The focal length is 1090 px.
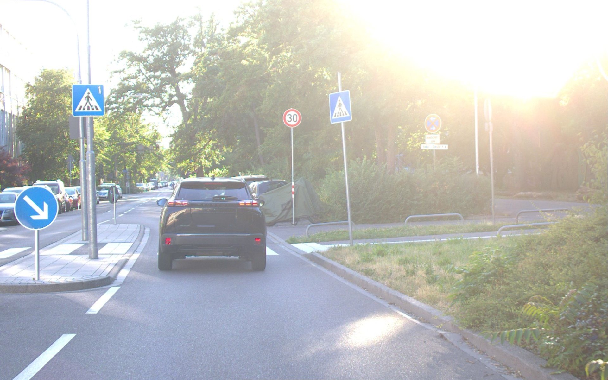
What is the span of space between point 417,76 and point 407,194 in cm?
372

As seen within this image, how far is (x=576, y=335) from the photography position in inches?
316

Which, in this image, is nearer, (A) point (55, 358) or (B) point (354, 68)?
(A) point (55, 358)

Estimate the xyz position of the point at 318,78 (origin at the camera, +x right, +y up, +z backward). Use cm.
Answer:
(63, 410, -4143)

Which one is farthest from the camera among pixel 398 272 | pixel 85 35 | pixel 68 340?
pixel 85 35

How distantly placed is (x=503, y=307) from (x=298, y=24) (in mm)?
27187

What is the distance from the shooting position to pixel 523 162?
63993 mm

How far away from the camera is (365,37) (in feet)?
112

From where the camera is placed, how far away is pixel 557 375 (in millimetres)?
7536

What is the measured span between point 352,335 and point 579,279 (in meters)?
2.16

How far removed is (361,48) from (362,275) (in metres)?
19.9

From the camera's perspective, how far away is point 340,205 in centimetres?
3470

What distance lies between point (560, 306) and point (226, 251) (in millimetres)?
9761

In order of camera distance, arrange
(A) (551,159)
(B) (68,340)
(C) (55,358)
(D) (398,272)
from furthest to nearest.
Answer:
(A) (551,159) → (D) (398,272) → (B) (68,340) → (C) (55,358)

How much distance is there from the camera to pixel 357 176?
34968 mm

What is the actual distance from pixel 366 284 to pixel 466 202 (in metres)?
19.7

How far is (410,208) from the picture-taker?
3421 cm

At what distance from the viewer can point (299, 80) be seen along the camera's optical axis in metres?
44.6

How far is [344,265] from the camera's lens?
17.5 metres

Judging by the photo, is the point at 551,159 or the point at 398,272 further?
the point at 551,159

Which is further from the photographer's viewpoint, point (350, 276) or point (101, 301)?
point (350, 276)

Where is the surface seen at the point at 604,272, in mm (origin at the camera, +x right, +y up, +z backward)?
(2661, -750, -9538)

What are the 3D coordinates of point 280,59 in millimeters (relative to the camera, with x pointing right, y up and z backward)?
(-909, 5206, -44984)
